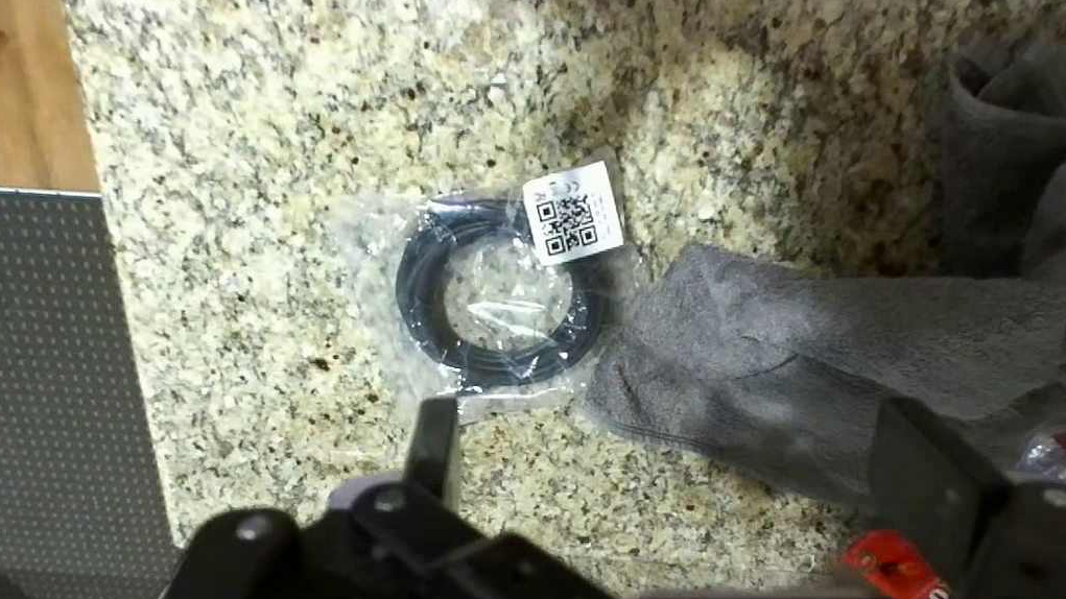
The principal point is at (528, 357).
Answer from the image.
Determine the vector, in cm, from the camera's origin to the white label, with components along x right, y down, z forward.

2.2, -9.0, 43.1

